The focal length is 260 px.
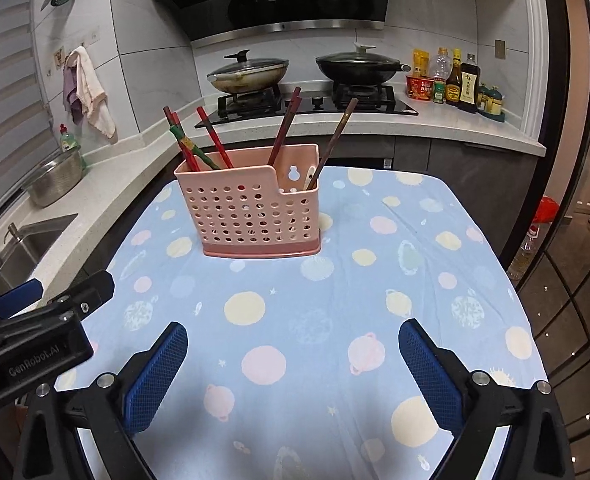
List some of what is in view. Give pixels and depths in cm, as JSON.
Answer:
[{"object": "sauce bottles", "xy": [467, 84], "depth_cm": 76.2}, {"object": "red tub", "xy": [419, 88], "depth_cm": 90.5}]

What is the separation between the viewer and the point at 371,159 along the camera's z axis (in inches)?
29.96

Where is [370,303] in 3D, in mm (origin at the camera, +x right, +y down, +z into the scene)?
(93, 77, 307)

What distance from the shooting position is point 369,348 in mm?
262

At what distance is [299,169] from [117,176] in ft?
1.832

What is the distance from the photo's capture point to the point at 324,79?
1.089m

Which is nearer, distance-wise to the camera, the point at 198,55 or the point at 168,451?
the point at 168,451

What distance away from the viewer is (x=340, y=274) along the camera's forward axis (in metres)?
0.347

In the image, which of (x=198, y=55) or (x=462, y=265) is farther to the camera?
(x=198, y=55)

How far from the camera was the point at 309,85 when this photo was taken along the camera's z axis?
1.104 metres

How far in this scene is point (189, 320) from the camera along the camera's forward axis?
308 millimetres

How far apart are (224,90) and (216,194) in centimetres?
75.8

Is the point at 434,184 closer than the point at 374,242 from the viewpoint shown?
No

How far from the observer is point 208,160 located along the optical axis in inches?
12.01

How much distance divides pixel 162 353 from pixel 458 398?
0.105 meters

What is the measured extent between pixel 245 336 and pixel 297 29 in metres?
1.261

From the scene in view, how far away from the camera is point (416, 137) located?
2.269 ft

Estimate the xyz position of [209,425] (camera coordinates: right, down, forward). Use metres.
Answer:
(-0.087, 0.186, 0.207)
